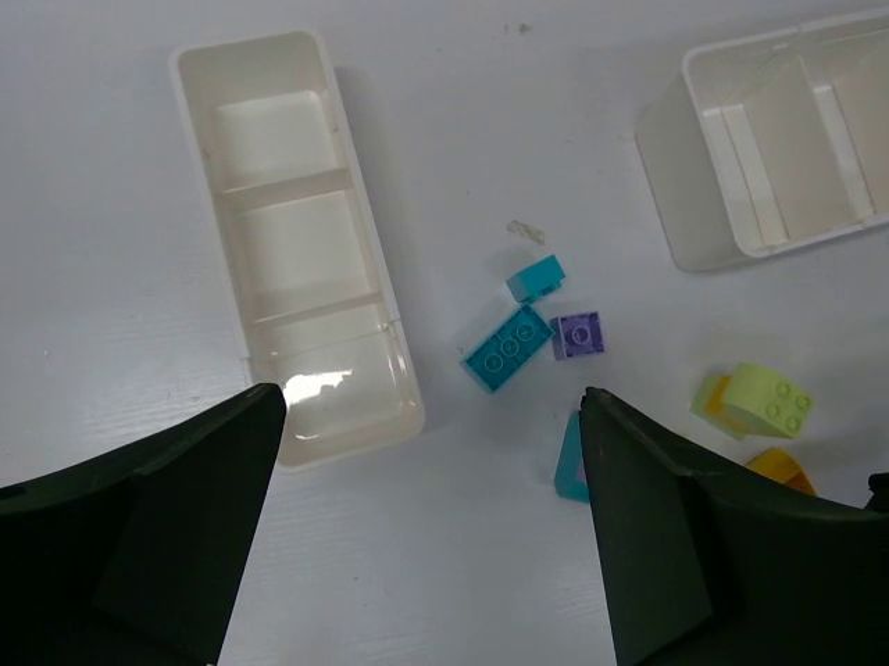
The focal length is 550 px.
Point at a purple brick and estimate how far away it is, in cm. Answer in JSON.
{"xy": [578, 332], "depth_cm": 40.4}
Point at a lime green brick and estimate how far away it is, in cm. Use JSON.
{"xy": [760, 398], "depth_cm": 35.1}
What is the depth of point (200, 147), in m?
0.335
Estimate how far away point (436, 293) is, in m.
0.404
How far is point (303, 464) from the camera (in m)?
0.326
